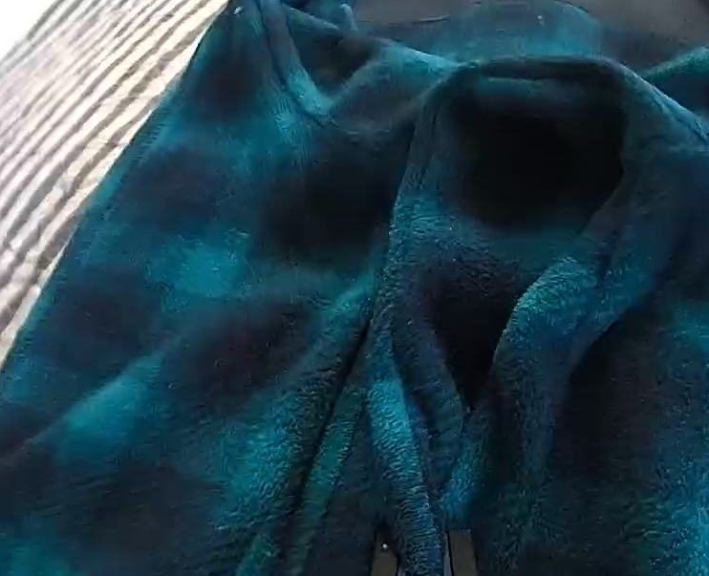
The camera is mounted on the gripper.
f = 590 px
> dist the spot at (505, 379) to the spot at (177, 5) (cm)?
37.6cm.
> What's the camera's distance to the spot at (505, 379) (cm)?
11.6cm.
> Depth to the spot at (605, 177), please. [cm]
14.2cm.
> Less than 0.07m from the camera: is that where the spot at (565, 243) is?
No.
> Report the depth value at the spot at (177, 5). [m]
0.375m.
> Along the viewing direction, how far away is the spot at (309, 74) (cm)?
20.3cm.
